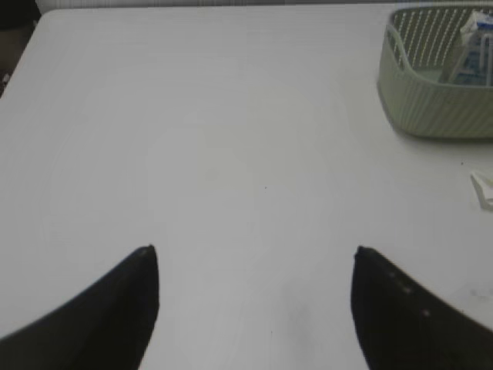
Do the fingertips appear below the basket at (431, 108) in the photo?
yes
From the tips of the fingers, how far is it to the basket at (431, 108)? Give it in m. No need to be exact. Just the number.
0.39
